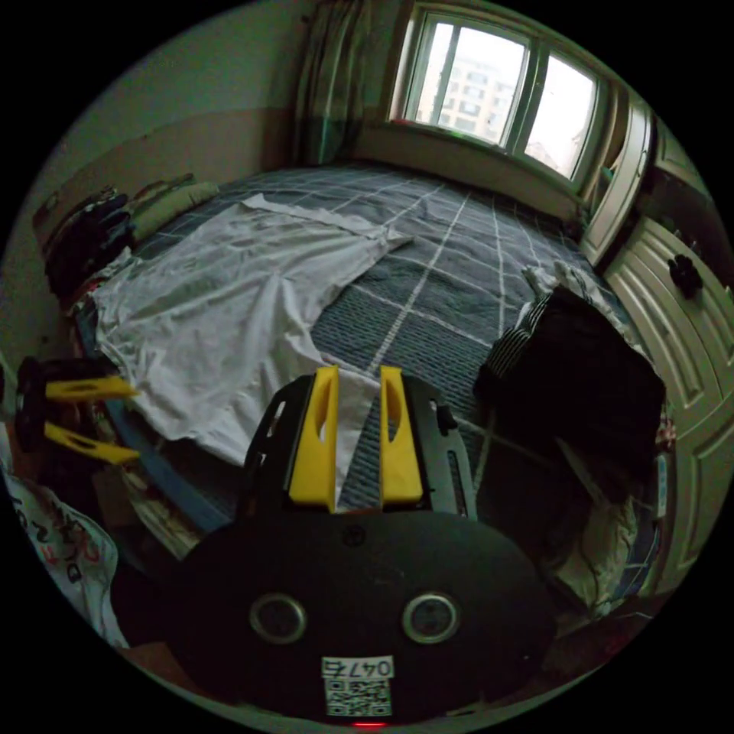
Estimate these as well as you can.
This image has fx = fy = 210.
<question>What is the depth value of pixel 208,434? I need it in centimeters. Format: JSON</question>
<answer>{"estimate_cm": 27.1}</answer>
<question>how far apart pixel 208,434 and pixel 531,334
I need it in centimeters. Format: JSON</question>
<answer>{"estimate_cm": 54.7}</answer>
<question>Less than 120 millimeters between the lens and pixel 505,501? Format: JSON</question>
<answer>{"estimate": false}</answer>
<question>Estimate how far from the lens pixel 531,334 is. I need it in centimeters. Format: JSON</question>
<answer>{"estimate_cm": 29.6}</answer>
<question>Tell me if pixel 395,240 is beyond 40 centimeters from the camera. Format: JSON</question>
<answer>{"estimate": true}</answer>
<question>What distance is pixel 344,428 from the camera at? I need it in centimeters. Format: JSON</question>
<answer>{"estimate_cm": 32.1}</answer>
